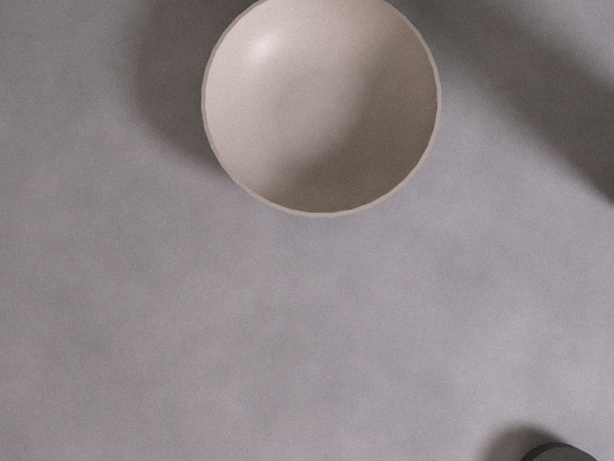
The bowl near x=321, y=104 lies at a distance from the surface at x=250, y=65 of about 61 millimetres.
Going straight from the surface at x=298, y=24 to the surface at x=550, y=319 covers 291 millimetres.
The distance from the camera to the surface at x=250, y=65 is 542 millimetres.
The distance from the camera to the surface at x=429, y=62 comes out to 513 millimetres.
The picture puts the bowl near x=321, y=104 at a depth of 549 millimetres.
